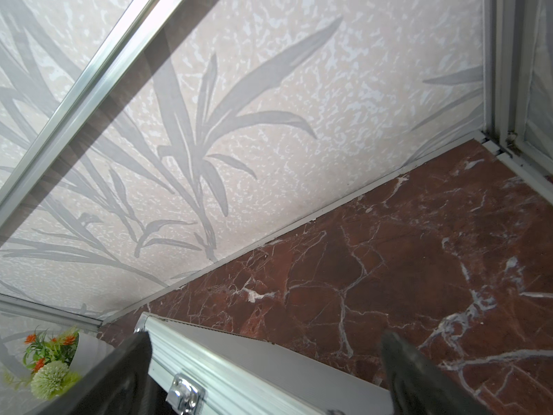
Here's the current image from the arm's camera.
What's the distance from my viewpoint to point [268, 92]? [m] Digits only.
Answer: 0.333
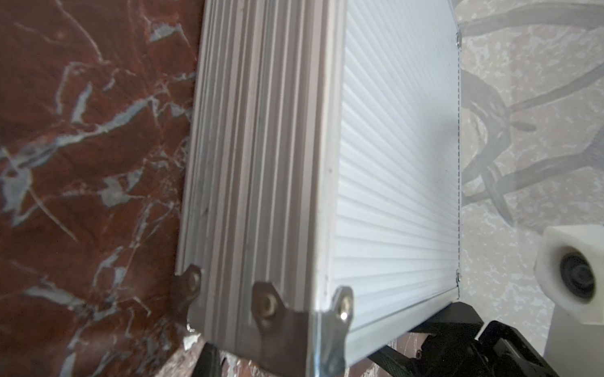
What's the distance from my viewpoint to point [184, 93]? [m] Digits only.
Answer: 0.105
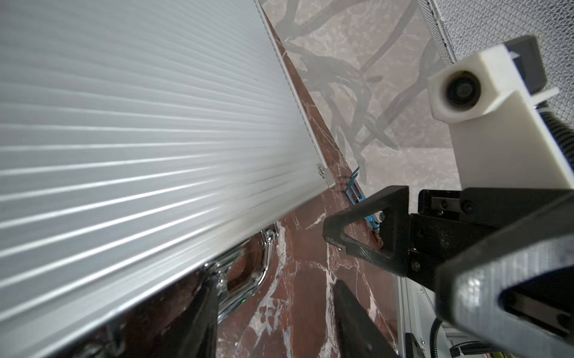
What's the distance from my viewpoint to point [265, 57]? [m] Digits only.
Answer: 0.152
